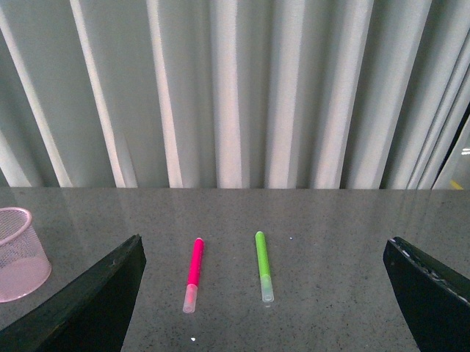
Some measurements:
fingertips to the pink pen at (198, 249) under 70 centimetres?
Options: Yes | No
Yes
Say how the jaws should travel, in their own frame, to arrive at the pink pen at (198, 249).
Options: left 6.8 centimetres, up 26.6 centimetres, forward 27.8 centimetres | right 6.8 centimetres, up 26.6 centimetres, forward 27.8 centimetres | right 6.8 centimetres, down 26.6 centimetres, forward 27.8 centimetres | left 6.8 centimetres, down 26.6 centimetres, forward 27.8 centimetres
left 6.8 centimetres, down 26.6 centimetres, forward 27.8 centimetres
